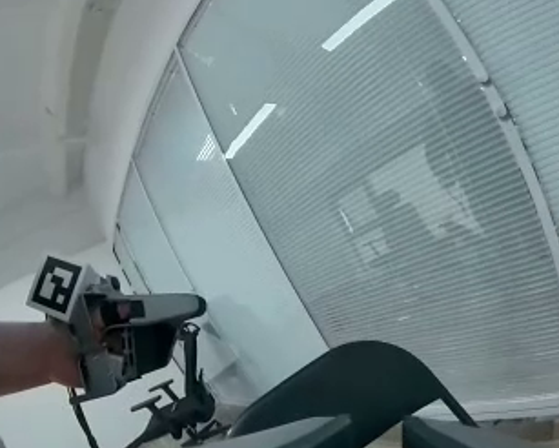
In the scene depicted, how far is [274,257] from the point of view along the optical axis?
1506mm

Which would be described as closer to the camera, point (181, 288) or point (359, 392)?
point (359, 392)

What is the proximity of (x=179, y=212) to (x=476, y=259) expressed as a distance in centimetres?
200.1

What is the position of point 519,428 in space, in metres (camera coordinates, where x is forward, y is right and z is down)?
(0.587, 0.880, 0.783)

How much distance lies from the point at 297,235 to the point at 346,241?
0.917ft

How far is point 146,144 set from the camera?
2.333 m

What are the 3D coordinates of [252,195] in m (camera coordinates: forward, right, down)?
(1.499, -0.141, -0.145)

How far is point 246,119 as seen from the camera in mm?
1394

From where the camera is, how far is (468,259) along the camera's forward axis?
0.761 meters

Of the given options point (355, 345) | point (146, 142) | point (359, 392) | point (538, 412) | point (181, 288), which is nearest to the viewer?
point (359, 392)

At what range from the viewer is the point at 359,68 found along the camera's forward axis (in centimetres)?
91.7

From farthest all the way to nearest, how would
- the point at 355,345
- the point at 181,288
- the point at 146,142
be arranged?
the point at 181,288 → the point at 146,142 → the point at 355,345

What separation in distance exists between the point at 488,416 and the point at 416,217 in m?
0.938

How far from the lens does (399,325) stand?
3.368ft

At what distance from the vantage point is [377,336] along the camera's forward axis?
3.698 ft

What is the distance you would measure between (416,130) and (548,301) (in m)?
0.725

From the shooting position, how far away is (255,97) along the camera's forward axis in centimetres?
131.5

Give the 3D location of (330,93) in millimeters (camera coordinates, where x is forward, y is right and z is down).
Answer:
(1028, 166, -495)

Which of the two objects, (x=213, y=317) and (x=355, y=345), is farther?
(x=213, y=317)

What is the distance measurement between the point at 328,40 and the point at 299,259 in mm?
944

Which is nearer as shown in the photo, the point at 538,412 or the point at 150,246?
the point at 538,412

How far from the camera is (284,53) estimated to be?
1140mm

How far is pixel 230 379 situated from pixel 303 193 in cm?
230.0
